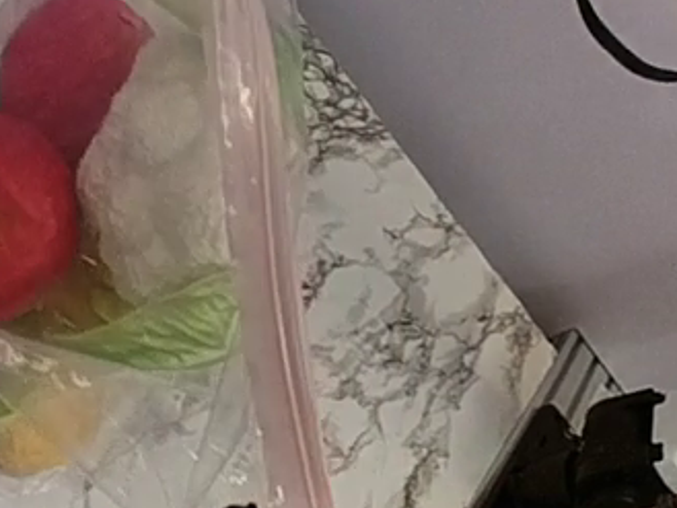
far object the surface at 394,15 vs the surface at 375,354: The surface at 394,15
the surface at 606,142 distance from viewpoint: 23.4 inches
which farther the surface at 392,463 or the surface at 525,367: The surface at 525,367
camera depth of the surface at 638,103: 22.1 inches
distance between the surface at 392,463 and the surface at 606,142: 13.5 inches
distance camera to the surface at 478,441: 21.7 inches
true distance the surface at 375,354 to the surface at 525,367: 7.1 inches
